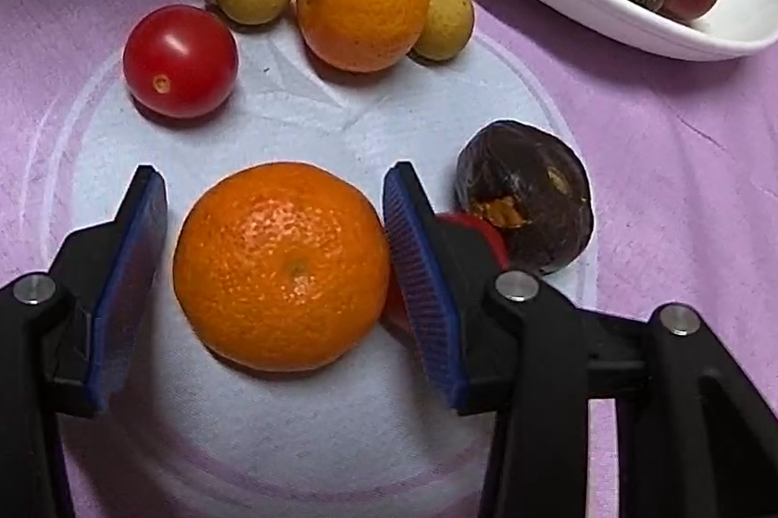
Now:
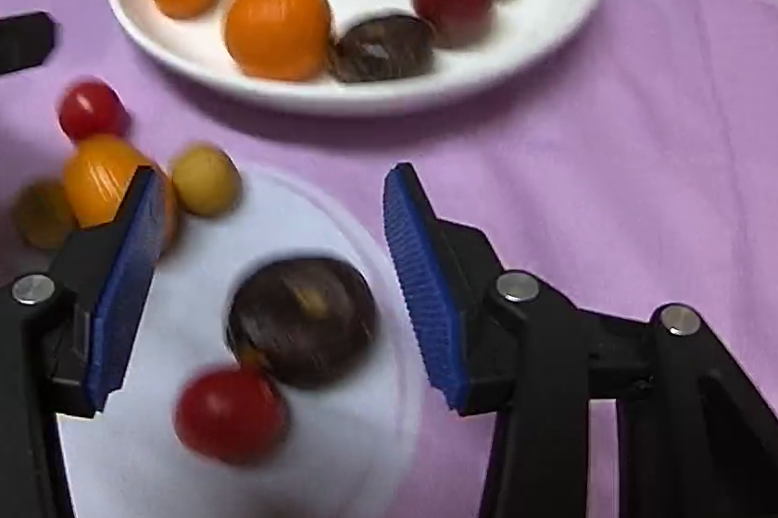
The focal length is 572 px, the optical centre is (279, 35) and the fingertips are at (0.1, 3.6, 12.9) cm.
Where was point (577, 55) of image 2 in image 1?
[737, 76]
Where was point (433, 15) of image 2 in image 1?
out of view
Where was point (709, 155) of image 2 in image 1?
out of view
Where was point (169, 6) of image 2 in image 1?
out of view
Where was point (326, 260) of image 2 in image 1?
[561, 144]
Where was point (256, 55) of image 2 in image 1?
out of view
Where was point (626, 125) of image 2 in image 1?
[763, 156]
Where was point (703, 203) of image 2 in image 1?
out of view
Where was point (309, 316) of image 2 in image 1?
[557, 194]
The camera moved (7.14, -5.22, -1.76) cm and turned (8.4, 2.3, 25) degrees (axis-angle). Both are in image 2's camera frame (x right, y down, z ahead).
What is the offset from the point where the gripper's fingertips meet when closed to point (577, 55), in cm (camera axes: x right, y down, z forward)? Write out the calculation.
In image 1: (737, 76)
Lens distortion: too large to triangulate
Depth by eye ≈ 24.0 cm
Right of the camera ≈ 13.9 cm
Down from the camera ≈ 1.0 cm
From the fingertips = (right, down, depth) - fingertips = (13.9, 1.0, 24.0) - (0.1, 3.6, 12.9) = (13.8, -2.6, 11.1) cm
Between the fingers? no
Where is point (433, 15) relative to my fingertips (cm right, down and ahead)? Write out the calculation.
In image 1: out of view, so can't triangulate
Depth by eye ≈ 22.9 cm
Right of the camera ≈ 6.4 cm
Down from the camera ≈ -0.8 cm
From the fingertips = (right, down, depth) - fingertips = (6.4, -0.8, 22.9) - (0.1, 3.6, 12.9) = (6.3, -4.4, 10.0) cm
Between the fingers? no
